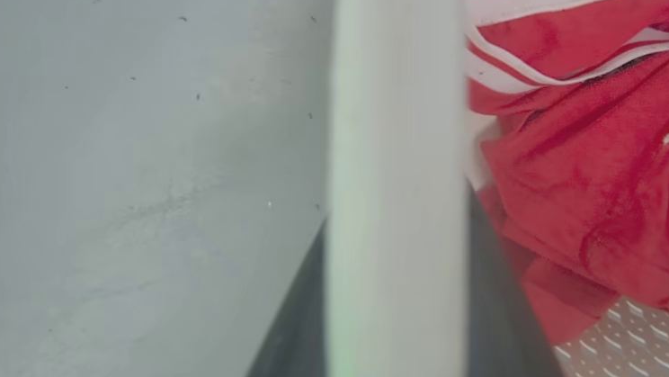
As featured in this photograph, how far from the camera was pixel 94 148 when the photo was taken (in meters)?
0.23

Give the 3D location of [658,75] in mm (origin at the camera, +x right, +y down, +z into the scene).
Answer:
(149, -51, 175)

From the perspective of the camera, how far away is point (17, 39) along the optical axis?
0.751 feet

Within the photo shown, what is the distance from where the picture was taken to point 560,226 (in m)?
0.20

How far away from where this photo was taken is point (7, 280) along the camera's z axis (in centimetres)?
23.2

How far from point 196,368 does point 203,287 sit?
4.0cm

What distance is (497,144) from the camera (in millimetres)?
209

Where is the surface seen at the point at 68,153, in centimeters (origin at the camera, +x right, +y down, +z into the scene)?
(-12.1, -1.7, 22.6)

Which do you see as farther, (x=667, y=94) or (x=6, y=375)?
(x=6, y=375)

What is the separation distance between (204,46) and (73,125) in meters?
0.07

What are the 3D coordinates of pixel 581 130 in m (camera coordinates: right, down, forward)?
(0.114, -0.026, 0.188)

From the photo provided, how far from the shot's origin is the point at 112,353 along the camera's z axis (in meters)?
0.24

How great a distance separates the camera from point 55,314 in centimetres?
23.6

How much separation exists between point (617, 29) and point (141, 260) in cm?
25.0

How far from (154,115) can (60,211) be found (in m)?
0.06

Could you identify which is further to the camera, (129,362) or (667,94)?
(129,362)

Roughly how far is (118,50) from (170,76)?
0.094 feet

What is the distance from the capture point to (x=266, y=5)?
0.703 ft

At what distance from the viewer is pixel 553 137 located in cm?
19.6

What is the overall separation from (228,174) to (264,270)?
5.0 centimetres
